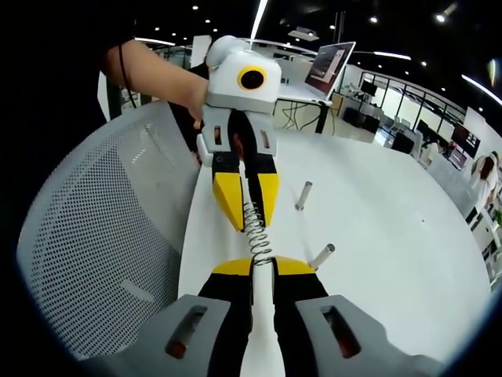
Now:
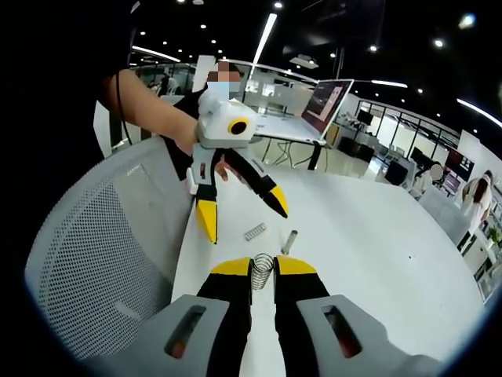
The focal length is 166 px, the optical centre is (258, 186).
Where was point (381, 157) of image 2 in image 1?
[387, 128]
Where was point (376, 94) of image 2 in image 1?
[379, 66]
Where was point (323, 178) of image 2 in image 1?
[332, 141]
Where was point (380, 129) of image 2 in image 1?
[384, 100]
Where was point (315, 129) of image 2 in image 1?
[320, 91]
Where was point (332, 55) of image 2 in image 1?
[331, 27]
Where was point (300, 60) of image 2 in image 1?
[299, 32]
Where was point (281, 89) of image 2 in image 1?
[281, 63]
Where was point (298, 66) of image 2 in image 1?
[297, 39]
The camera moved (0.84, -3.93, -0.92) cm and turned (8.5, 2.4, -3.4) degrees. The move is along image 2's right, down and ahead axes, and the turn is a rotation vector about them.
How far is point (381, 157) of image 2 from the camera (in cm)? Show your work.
Match in image 1: (387, 128)
Lens distortion: too large to triangulate
Depth ~ 433.3 cm
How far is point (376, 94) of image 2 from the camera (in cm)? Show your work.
Match in image 1: (379, 66)
Lens distortion: too large to triangulate
Depth ~ 423.9 cm
